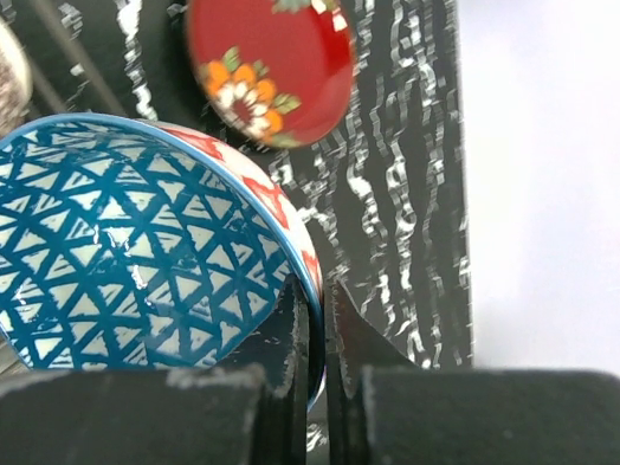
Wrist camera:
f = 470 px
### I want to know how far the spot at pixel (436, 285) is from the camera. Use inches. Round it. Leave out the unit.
21

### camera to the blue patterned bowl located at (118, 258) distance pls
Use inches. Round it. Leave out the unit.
7

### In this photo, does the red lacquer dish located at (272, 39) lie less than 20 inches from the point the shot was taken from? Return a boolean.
true

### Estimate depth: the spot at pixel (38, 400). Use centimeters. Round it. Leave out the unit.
3

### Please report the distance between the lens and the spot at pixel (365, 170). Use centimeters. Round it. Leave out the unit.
45

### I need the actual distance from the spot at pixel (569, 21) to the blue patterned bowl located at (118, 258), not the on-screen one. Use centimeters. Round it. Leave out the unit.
53

